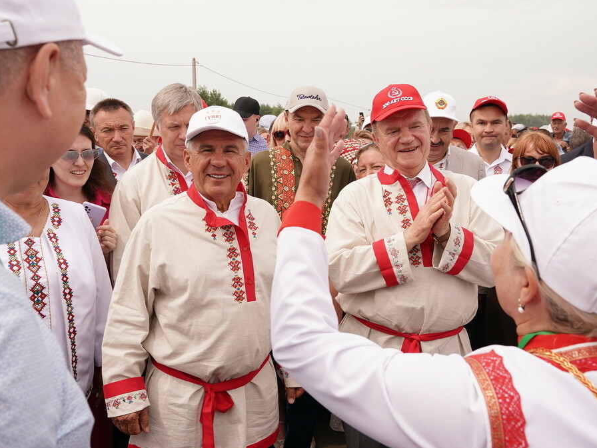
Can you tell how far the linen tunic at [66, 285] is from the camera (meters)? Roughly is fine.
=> Around 1.80 meters
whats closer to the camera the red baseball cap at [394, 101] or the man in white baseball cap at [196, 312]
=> The man in white baseball cap
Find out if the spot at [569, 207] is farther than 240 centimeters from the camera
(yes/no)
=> No
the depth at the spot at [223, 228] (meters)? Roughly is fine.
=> Around 1.89 meters
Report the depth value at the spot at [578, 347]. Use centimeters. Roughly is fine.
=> Around 111 centimeters
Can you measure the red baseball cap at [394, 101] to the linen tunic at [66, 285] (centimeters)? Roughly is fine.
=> Around 109 centimeters
